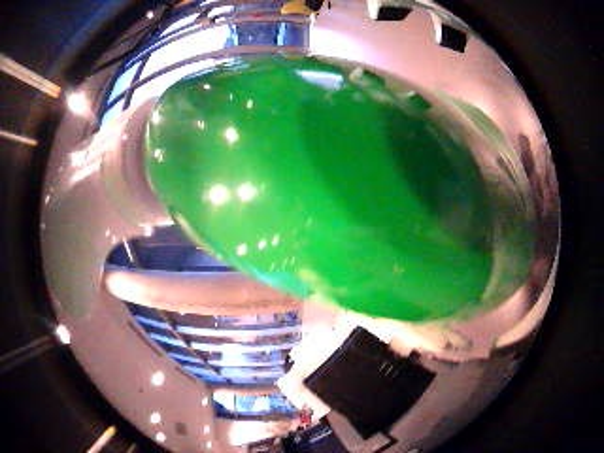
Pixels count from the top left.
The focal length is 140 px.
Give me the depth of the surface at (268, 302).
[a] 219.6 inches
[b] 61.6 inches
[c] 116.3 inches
[b]
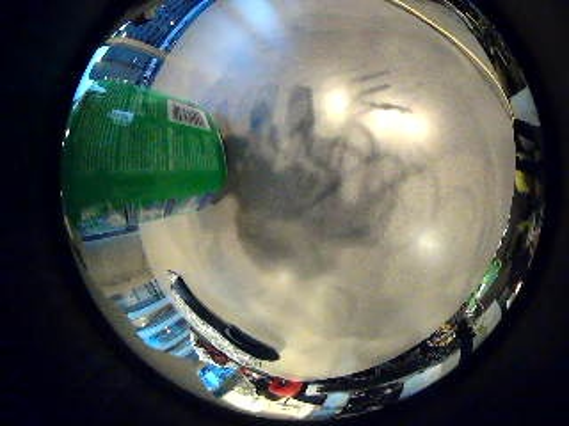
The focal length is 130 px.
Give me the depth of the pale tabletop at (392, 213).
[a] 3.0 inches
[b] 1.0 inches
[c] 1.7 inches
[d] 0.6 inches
[a]
